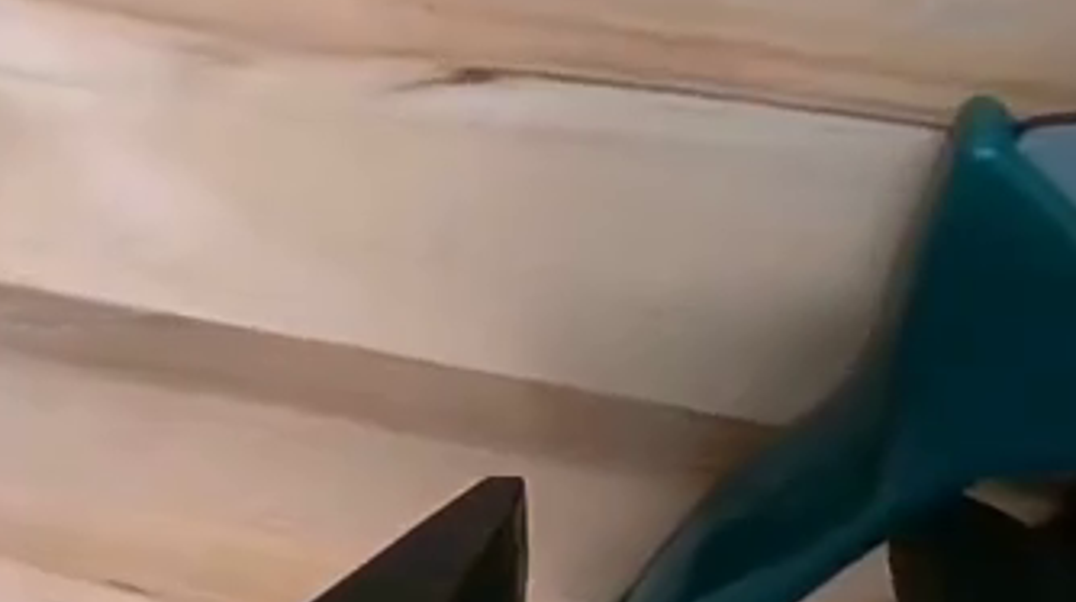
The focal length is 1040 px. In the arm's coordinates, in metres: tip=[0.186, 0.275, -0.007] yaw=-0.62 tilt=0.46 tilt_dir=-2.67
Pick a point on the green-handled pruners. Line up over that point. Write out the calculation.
Green-handled pruners: pixel (1000, 404)
Going straight down, the gripper lands at: (732, 512)
Error right in the image ~ 0.021 m
Error up in the image ~ 0.025 m
Image right, in the arm's axes = (cos(yaw), sin(yaw)) = (cos(-0.62), sin(-0.62)) = (0.814, -0.581)
Image up, in the arm's axes = (-sin(yaw), cos(yaw)) = (0.581, 0.814)
Move = error right * image right + error up * image up = 0.021 * (0.814, -0.581) + 0.025 * (0.581, 0.814) = (0.032, 0.008) m
Goal = tip + move = (0.186, 0.275) + (0.032, 0.008) = (0.218, 0.283) m
Distance to move = sqrt(0.032**2 + 0.008**2) = 0.033 m
Lined up before the move (within 0.02 m)? 0.033 >= 0.02, so no
